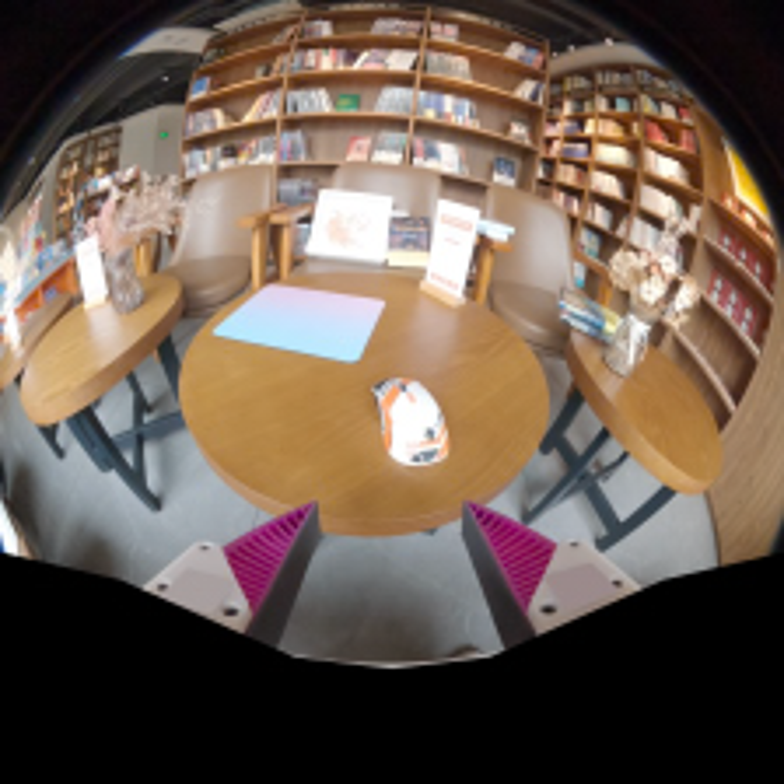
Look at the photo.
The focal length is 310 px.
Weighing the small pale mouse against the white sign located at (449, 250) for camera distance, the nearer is the small pale mouse.
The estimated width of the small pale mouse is 0.06 m.
